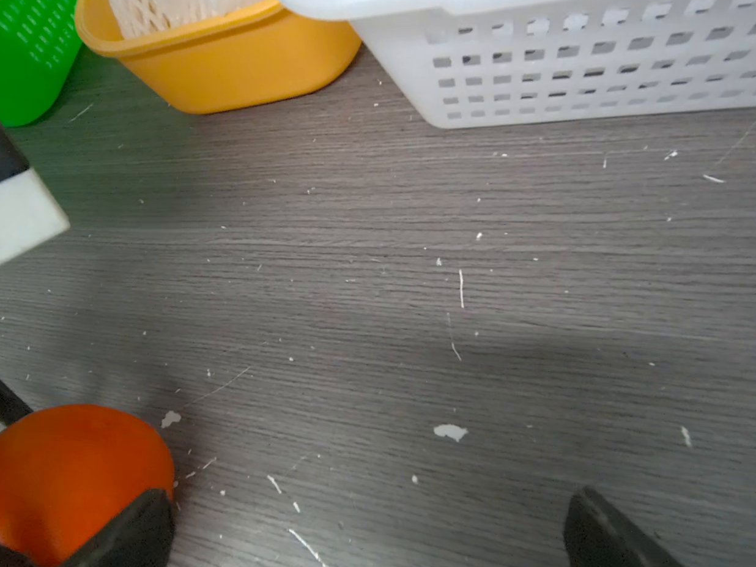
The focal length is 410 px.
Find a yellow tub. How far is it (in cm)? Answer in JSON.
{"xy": [222, 62], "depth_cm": 21.4}
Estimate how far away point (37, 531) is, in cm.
13.2
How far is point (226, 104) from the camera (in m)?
0.248
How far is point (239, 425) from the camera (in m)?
0.192
